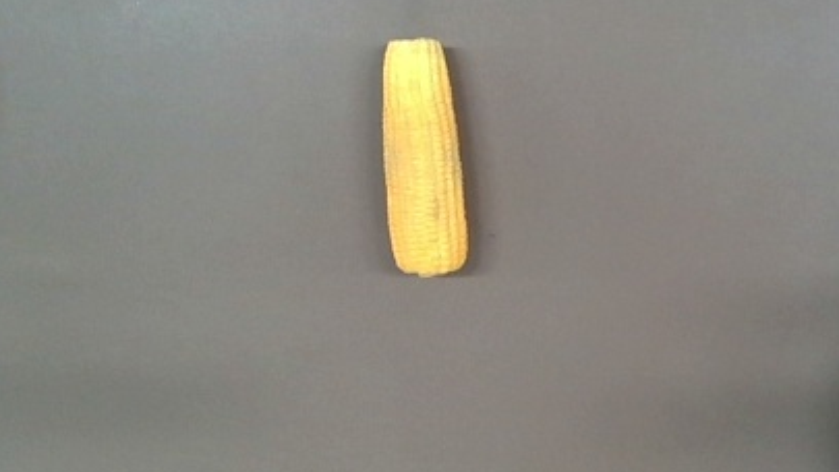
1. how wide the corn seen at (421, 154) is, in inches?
Approximately 1.9 inches.
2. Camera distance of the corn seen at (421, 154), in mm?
Approximately 509 millimetres.
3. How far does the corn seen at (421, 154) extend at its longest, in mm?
Approximately 152 millimetres.
